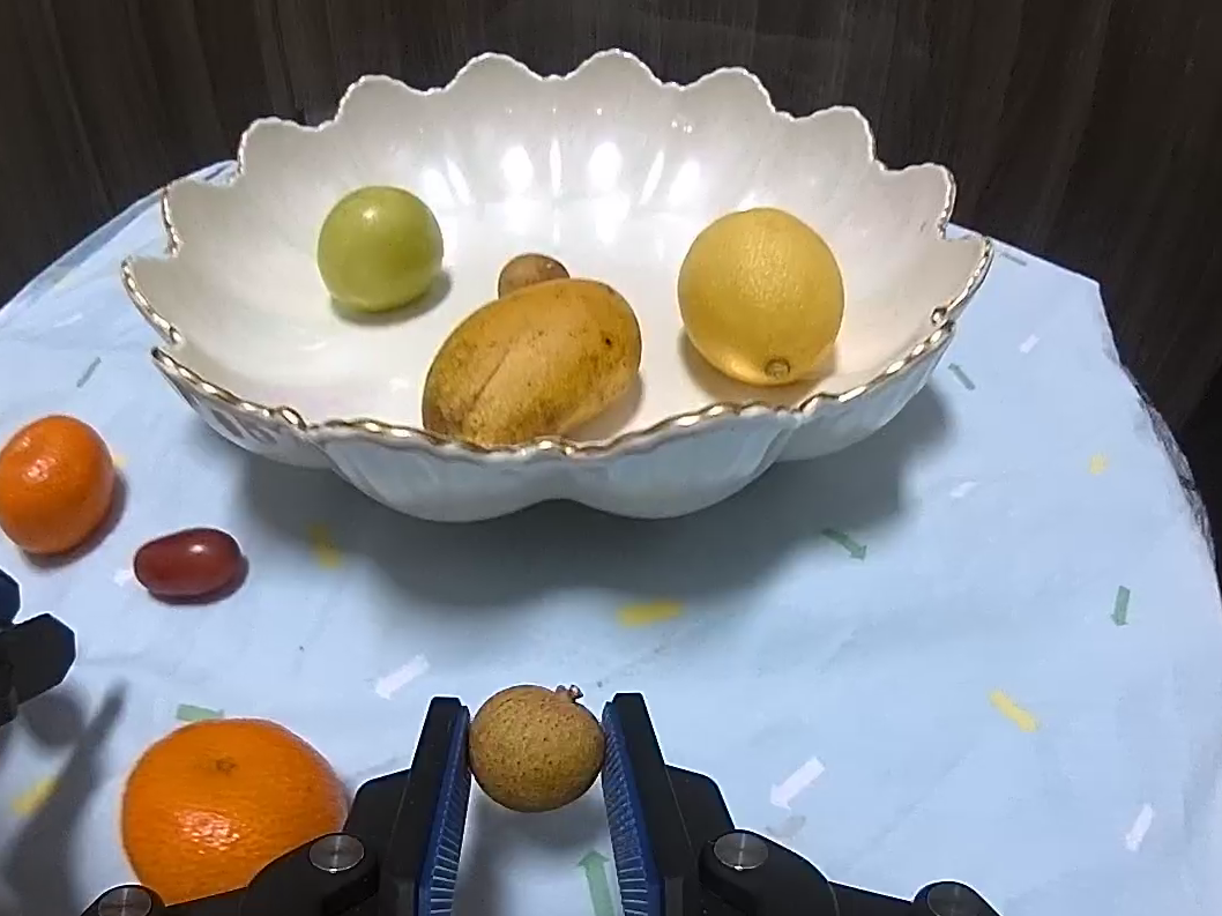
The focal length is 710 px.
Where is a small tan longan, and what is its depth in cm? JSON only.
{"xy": [535, 749], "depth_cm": 10.6}
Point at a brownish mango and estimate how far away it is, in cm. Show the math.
Location: (531, 362)
Edges: (426, 381), (642, 342)
Size in pixels = √((642 - 426)² + (381 - 342)²) = 219 px
Actual size ≈ 6.2 cm
Distance from the camera = focal length · actual size / size in pixels = 710 · 6.2 / 219 = 20.1 cm
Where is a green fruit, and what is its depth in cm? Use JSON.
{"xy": [381, 246], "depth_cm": 23.4}
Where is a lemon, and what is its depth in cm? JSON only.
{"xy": [760, 296], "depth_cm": 19.0}
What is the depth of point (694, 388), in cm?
22.4
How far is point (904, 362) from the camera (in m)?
0.14
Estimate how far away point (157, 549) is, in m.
0.18
